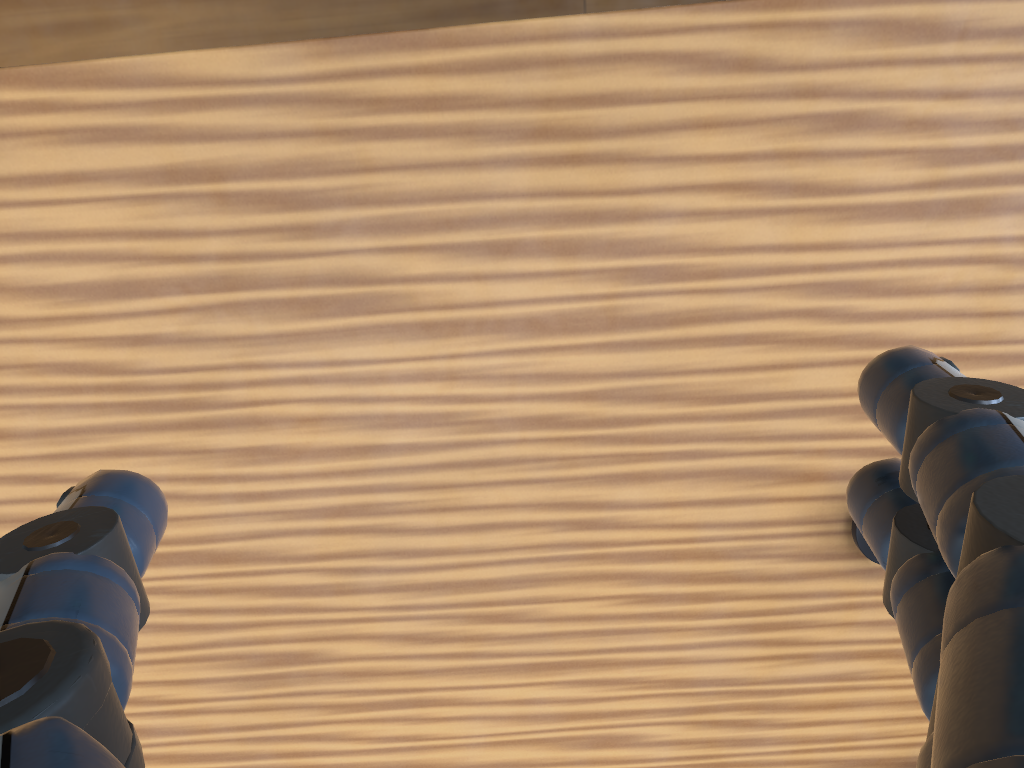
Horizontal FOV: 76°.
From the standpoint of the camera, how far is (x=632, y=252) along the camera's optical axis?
0.38 m

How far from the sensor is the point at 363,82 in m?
0.35

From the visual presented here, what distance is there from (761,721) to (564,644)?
17.5cm

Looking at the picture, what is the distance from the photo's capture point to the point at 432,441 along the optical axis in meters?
0.42

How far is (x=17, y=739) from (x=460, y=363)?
13.60 inches

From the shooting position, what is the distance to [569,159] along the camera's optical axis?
14.38 inches

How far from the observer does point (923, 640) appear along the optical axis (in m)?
0.09

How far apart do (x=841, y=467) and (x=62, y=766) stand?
0.46 meters

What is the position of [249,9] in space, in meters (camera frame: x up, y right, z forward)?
(0.572, -0.401, 1.008)

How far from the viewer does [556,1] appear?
1015mm

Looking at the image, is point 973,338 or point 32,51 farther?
point 32,51

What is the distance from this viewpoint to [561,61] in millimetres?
348

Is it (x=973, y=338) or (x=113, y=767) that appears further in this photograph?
(x=973, y=338)

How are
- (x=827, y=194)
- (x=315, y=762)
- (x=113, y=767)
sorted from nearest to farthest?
1. (x=113, y=767)
2. (x=827, y=194)
3. (x=315, y=762)

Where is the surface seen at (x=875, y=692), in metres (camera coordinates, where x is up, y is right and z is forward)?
(-0.237, 0.280, 0.508)

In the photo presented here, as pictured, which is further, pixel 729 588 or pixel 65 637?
pixel 729 588

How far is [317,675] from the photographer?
489 millimetres

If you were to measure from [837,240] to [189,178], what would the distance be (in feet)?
1.21

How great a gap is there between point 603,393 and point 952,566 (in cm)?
33.7

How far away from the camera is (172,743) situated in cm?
50.9

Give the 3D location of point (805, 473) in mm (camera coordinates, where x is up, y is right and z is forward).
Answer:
(-60, 195, 439)

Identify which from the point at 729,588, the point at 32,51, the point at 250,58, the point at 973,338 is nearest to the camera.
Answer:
the point at 250,58

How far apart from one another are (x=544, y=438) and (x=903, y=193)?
9.95 inches
